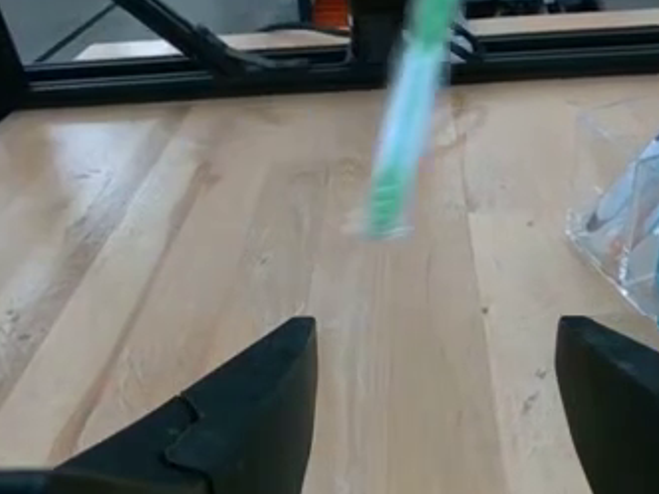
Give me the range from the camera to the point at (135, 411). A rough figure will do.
That's 31 cm.

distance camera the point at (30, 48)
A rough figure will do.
316 cm, roughly.

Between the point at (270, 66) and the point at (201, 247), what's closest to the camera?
It's the point at (201, 247).

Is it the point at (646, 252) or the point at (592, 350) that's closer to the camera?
The point at (592, 350) is closer to the camera.

